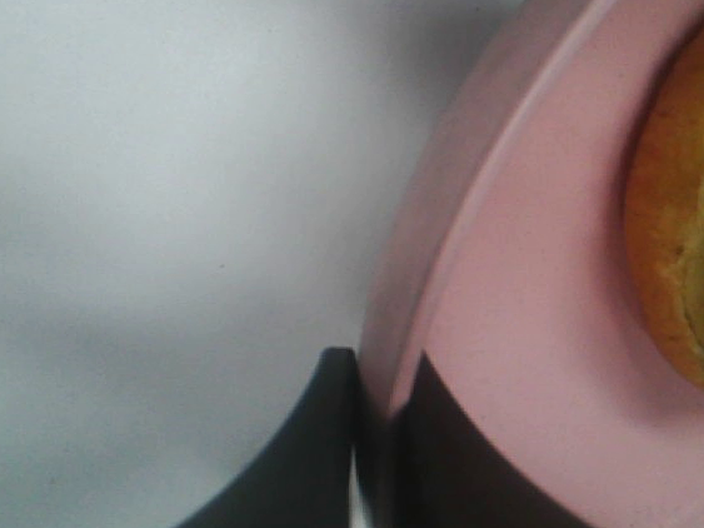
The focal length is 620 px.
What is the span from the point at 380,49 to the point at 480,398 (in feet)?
0.401

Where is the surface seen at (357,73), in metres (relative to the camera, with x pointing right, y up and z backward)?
(0.002, 0.061, -0.198)

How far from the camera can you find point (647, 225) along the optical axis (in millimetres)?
124

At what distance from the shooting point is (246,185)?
19.2 cm

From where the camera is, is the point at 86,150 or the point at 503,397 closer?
the point at 503,397

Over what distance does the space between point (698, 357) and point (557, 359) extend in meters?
0.028

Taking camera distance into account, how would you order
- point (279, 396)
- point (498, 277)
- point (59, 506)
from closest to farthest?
point (498, 277)
point (59, 506)
point (279, 396)

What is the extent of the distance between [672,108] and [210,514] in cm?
10.7

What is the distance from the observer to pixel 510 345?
12.5 centimetres

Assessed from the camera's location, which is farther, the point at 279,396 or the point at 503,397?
the point at 279,396

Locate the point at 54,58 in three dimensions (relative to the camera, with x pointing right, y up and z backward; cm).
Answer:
(-7.4, 5.1, -15.6)

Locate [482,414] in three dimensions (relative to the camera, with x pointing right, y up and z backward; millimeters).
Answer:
(26, -30, -126)

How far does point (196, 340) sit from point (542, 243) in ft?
0.401

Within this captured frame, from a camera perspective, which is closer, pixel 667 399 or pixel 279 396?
pixel 667 399

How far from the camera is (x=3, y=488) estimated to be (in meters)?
0.188

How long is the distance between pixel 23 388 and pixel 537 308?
0.143 m

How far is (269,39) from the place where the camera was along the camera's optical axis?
0.180m

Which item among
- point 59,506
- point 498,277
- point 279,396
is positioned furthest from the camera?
point 279,396

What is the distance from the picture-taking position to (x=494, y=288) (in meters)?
0.118

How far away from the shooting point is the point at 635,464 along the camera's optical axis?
15.1 centimetres

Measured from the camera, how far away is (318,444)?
84 mm

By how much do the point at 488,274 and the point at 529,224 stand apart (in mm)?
12

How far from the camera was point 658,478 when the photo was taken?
0.155 meters
